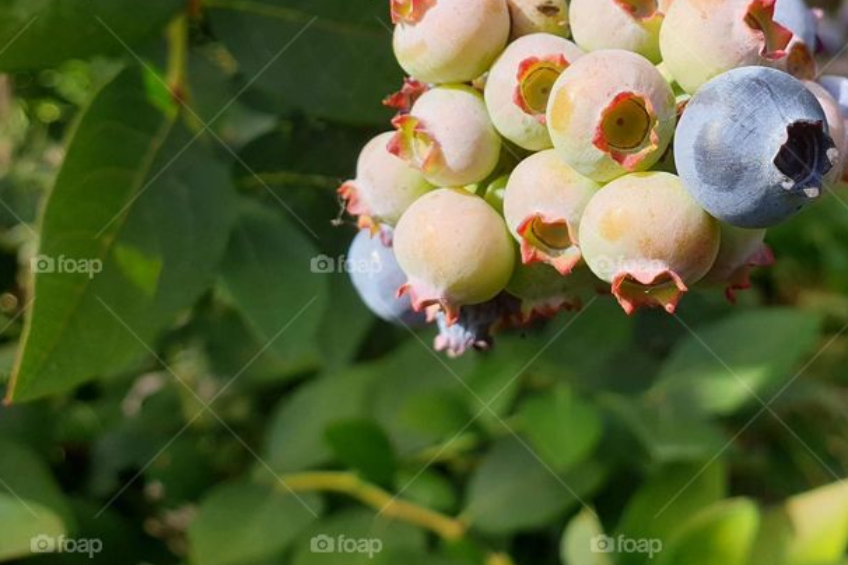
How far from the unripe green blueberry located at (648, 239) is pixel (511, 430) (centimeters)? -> Looks like 14.6 cm.
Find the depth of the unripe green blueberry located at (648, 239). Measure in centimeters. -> Roughly 13.5 cm.
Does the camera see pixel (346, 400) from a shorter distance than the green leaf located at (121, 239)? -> no
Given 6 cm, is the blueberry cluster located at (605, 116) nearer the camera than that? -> no
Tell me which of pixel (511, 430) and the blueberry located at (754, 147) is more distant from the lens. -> The farther one is pixel (511, 430).
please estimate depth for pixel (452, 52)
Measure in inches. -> It's about 5.8 in away.
